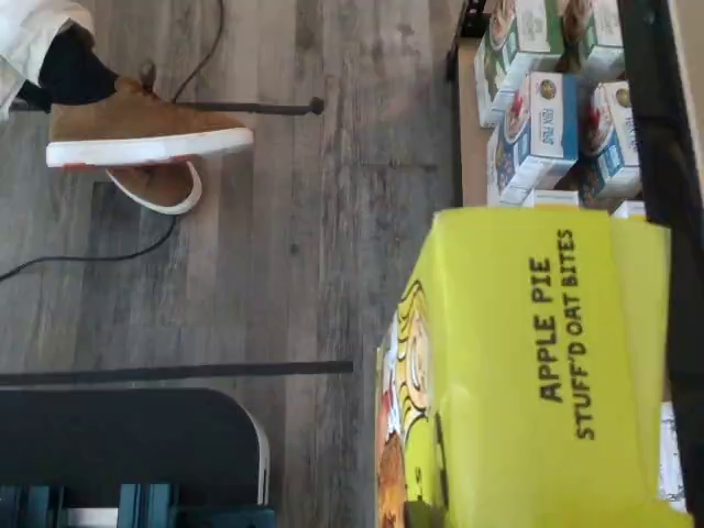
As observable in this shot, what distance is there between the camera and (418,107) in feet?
3.919

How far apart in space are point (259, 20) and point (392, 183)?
413 millimetres

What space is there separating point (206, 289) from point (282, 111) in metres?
0.352

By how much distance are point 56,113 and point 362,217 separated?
1.615ft

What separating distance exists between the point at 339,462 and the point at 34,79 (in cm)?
71.7

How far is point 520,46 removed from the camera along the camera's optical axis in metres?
0.899

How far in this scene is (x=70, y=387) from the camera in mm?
1020

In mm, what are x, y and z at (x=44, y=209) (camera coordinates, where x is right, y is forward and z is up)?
(-528, 1113, 111)

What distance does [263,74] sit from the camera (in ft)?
3.967

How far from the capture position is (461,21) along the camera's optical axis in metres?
1.104

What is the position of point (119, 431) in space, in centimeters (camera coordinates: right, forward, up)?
(-24.2, 66.8, -15.6)

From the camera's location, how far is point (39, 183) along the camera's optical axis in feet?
3.702

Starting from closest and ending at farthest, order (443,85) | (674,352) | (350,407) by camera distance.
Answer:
(674,352) → (350,407) → (443,85)

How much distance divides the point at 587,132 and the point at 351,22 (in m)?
0.543

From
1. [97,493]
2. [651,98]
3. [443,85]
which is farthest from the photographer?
[443,85]

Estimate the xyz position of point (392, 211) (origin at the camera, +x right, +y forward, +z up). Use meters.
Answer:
(0.052, 1.128, 0.110)

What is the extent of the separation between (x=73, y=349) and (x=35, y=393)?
378 millimetres

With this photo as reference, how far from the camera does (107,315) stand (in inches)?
41.64

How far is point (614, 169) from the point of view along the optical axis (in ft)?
2.800

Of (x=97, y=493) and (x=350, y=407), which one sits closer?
(x=97, y=493)

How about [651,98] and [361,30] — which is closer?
[651,98]

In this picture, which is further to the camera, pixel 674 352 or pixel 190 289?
pixel 190 289

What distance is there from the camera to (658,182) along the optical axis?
389 millimetres
